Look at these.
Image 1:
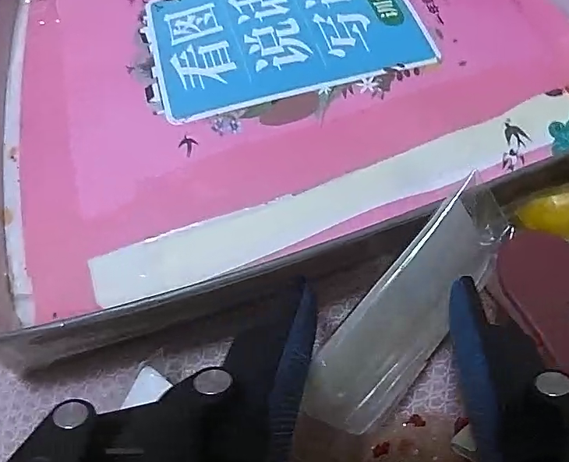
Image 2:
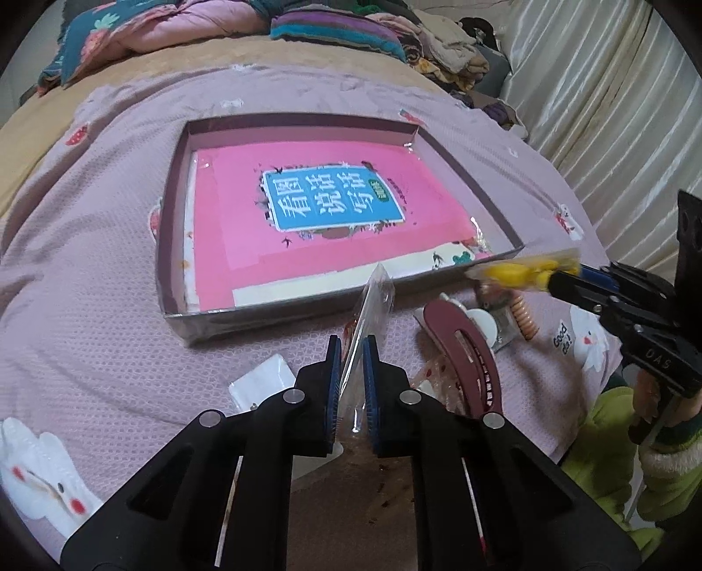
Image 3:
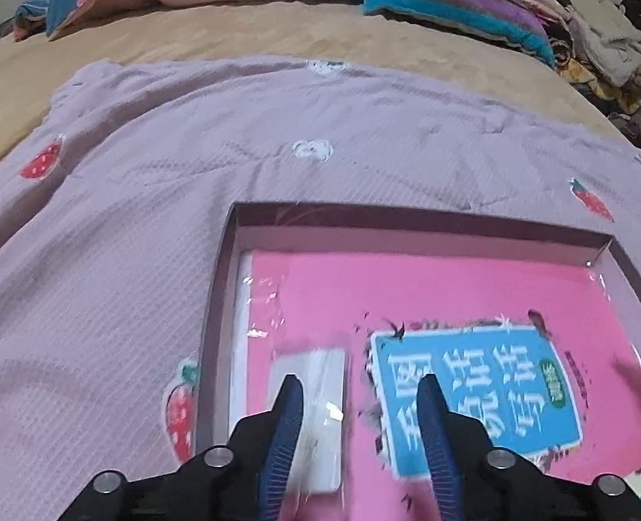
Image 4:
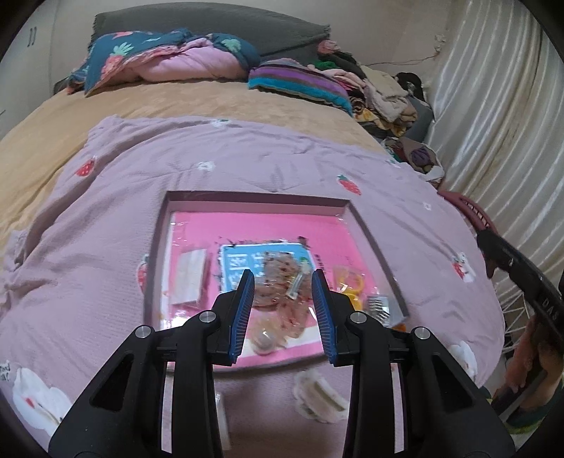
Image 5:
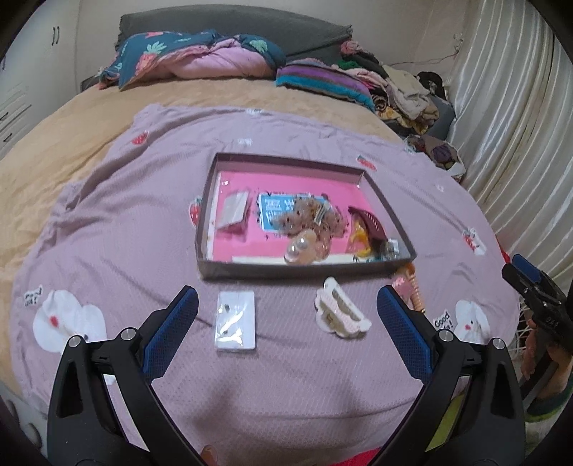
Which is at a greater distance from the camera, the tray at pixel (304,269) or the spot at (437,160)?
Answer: The spot at (437,160).
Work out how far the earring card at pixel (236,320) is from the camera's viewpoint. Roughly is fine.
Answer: 21 cm.
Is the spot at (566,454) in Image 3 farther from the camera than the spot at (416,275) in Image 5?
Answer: No.
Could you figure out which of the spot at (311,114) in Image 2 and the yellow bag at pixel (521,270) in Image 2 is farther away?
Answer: The spot at (311,114) in Image 2.
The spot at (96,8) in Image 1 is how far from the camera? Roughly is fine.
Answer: 21 cm.
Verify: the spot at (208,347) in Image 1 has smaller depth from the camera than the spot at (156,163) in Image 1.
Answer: Yes.
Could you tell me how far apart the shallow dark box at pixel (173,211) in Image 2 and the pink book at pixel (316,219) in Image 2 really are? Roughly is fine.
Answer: 12 cm.
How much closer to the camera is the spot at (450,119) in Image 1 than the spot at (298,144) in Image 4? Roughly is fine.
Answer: 36 cm.
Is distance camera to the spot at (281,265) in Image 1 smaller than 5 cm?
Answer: No.
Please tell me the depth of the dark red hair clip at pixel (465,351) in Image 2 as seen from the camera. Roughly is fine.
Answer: 15 cm.
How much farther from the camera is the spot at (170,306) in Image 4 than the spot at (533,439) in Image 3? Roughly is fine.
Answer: 4 cm.
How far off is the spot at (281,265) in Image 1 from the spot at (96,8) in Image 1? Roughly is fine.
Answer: 18 cm.
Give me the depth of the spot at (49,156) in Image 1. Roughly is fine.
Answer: 18 cm.
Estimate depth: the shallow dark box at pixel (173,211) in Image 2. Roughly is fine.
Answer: 16 cm.
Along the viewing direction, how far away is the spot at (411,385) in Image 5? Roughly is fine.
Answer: 19 cm.
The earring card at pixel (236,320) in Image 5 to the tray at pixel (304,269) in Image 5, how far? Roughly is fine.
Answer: 10 cm.
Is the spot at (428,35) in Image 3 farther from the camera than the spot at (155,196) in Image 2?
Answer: Yes.
